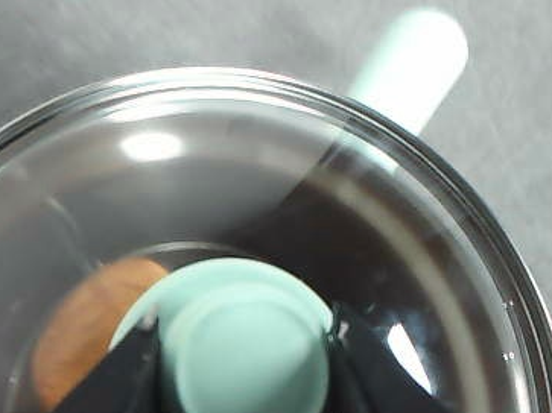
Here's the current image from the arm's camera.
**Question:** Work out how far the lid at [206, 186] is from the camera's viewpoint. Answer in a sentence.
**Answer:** Looking through the camera, the lid at [206, 186] is about 17.8 cm away.

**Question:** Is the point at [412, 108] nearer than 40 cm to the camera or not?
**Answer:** yes

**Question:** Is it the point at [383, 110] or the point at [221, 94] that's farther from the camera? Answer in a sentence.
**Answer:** Between the point at [383, 110] and the point at [221, 94], the more distant from the lens is the point at [383, 110].

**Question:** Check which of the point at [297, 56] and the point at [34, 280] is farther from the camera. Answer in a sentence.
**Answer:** Of the point at [297, 56] and the point at [34, 280], the camera is farther from the point at [297, 56].

